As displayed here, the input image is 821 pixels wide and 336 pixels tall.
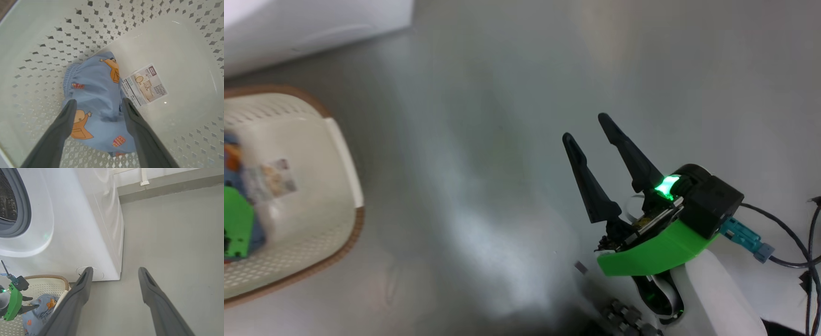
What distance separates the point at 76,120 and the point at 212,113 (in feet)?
0.60

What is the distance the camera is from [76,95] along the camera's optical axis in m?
0.14

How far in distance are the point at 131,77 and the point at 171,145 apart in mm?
120

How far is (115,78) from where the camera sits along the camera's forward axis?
151 millimetres

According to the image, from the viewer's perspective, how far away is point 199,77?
162 mm

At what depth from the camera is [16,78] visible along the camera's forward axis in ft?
0.35

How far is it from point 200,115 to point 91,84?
163mm

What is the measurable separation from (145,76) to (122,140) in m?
0.10

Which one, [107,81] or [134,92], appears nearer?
[107,81]

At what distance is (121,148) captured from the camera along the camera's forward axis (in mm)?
145

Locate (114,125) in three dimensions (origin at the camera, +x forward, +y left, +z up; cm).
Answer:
(13.3, -0.2, -4.9)

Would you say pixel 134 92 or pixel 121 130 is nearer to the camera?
pixel 121 130

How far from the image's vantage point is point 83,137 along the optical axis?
0.14 metres

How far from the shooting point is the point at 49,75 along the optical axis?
5.62 inches

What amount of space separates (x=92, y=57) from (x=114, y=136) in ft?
0.34

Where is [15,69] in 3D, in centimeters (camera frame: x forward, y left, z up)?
(9.9, 9.3, 1.4)

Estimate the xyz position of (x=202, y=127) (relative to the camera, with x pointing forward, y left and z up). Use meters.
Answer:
(0.167, -0.129, -0.062)

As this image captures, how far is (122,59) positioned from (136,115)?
0.380ft

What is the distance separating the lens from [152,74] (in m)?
0.17

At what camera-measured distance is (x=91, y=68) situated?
14.3cm
